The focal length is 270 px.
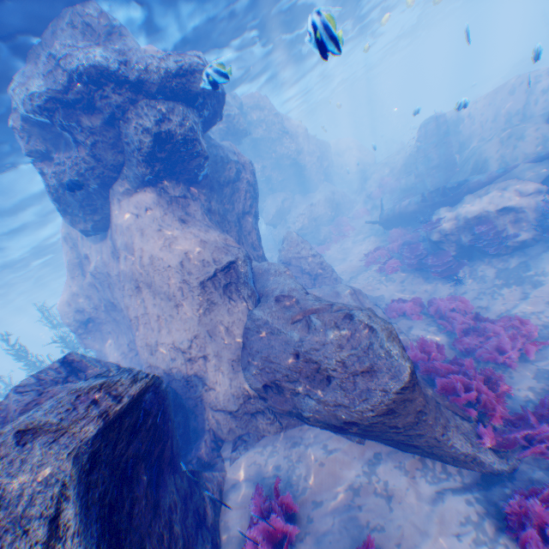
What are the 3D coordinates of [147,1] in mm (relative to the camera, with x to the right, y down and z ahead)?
(-3981, -8538, 8578)

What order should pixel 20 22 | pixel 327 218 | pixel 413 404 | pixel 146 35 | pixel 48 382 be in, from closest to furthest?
pixel 413 404
pixel 48 382
pixel 20 22
pixel 146 35
pixel 327 218

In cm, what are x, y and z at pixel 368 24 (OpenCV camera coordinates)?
(824, -2195, 2409)

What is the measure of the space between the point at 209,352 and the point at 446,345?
284 inches

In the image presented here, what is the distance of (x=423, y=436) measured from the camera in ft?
16.8

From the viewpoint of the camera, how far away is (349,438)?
6.32m

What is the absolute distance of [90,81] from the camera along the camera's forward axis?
6.71 meters

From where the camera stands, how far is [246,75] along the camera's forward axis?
1792 centimetres

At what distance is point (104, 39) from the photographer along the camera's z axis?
760 cm

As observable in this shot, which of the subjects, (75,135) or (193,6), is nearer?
(75,135)

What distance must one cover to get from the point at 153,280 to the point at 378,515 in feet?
23.7

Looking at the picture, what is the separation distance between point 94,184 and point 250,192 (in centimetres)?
578

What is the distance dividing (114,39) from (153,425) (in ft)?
32.7

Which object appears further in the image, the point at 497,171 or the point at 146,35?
the point at 497,171

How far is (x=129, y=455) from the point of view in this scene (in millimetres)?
3820

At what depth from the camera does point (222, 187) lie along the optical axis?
1113cm

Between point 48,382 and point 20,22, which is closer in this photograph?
point 48,382

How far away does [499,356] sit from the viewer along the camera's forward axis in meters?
7.05

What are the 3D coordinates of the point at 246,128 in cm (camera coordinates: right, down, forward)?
(-172, -902, 1692)

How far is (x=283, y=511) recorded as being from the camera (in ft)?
15.5

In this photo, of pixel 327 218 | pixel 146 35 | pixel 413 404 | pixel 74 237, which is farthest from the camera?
pixel 327 218

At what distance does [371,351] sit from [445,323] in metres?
5.43

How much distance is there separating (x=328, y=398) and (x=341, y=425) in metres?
0.64
